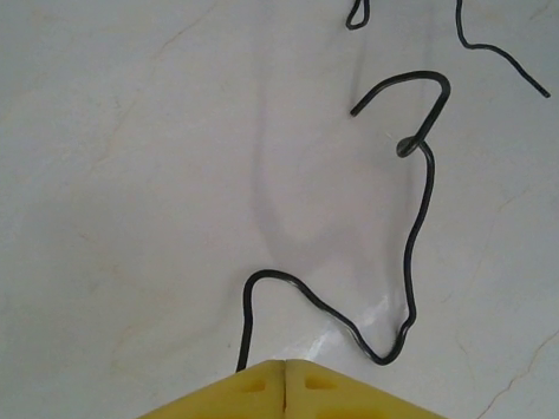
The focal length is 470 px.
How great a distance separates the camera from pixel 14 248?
0.13m

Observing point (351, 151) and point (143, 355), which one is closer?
point (143, 355)

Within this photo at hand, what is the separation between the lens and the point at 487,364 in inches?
7.79

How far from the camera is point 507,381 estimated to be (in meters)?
0.20

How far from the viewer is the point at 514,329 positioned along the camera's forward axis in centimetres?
20.4

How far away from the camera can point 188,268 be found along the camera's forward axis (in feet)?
0.50

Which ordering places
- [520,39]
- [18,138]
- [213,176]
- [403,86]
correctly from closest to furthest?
1. [18,138]
2. [213,176]
3. [403,86]
4. [520,39]

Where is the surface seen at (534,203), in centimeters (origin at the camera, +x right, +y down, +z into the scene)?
(11.6, -0.3, 21.0)

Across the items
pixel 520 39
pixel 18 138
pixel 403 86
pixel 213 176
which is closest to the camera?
pixel 18 138

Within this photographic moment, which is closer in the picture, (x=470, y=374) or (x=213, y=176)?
(x=213, y=176)

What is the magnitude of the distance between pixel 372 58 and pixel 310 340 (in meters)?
0.11

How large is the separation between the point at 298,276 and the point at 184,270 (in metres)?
0.04

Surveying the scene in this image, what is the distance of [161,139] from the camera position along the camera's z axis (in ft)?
0.49

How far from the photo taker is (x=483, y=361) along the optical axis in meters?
0.20

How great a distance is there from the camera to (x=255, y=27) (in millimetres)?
163

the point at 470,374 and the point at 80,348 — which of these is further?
the point at 470,374

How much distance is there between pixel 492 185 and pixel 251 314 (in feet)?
0.39

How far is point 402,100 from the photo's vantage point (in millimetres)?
185

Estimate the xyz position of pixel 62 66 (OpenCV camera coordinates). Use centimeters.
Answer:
(-6.6, -4.3, 14.0)

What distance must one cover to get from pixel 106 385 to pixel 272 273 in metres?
0.06

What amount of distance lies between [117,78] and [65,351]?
8.5 centimetres

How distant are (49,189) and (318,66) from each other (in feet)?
0.33

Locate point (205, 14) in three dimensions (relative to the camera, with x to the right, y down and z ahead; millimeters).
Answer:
(-25, -66, 157)
